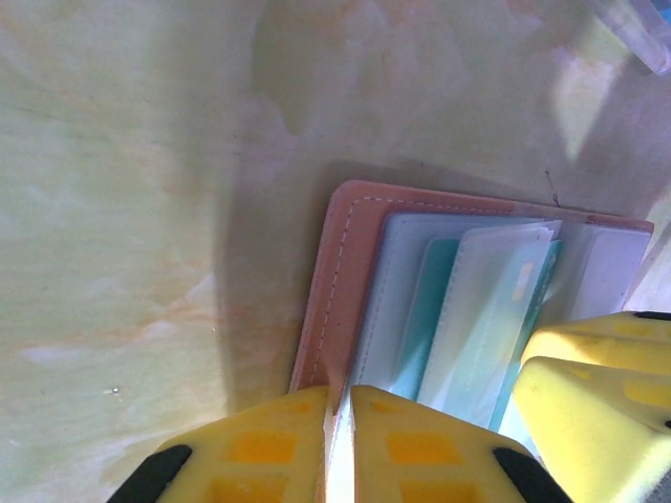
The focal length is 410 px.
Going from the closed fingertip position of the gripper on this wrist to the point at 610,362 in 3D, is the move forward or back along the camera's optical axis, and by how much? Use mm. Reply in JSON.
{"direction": "forward", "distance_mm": 25}

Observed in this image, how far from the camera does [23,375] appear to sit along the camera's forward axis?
0.06m

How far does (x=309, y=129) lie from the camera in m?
0.07

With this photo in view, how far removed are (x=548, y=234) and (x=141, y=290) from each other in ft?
0.34

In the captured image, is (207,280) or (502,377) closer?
(207,280)

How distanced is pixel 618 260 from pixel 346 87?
132 mm

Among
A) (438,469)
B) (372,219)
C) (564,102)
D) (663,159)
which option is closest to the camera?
(438,469)

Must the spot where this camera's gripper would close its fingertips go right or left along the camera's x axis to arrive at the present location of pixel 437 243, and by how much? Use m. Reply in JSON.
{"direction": "right", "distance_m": 0.021}

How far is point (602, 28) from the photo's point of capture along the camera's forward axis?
0.11 metres

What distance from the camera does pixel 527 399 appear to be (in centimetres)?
11.3

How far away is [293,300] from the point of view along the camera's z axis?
84 millimetres

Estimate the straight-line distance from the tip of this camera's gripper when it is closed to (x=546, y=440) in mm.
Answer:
58

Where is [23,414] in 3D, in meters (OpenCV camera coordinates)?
(-0.048, 0.025, 0.062)

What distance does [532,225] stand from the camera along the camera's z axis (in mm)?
108

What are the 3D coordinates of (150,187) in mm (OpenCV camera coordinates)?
(-28, -10, 62)

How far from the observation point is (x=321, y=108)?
7.4cm

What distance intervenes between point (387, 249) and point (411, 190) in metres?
0.01

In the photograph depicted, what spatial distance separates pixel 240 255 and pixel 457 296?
5.2 centimetres

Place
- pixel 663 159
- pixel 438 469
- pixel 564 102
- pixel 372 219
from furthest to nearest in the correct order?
pixel 663 159
pixel 564 102
pixel 372 219
pixel 438 469

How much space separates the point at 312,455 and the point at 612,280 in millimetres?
144

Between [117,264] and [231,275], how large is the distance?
0.02 metres

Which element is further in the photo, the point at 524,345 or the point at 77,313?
the point at 524,345

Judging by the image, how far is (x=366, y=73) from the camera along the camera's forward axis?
77mm

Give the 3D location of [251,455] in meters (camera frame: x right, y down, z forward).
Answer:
(-0.013, 0.032, 0.065)

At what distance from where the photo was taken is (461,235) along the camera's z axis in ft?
0.30

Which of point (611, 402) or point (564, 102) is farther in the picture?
point (564, 102)

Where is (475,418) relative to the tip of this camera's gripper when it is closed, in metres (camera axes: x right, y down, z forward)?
(0.041, 0.021, 0.029)
